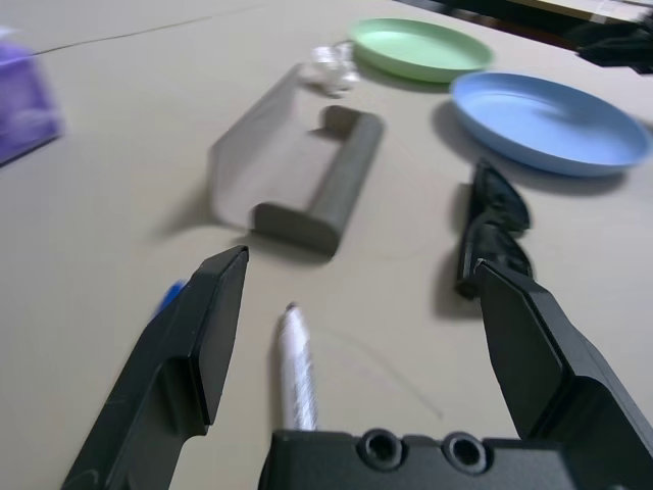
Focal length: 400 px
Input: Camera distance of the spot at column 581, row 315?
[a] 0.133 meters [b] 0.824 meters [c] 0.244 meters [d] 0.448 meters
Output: c
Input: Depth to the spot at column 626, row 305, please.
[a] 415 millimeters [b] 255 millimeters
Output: b
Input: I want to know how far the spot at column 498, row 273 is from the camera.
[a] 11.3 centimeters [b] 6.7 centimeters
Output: a
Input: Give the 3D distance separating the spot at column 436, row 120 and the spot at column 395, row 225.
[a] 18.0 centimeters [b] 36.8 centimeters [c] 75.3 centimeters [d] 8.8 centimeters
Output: a
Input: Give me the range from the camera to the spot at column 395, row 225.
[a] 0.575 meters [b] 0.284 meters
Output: b
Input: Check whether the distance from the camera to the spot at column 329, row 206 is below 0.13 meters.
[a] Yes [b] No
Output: b
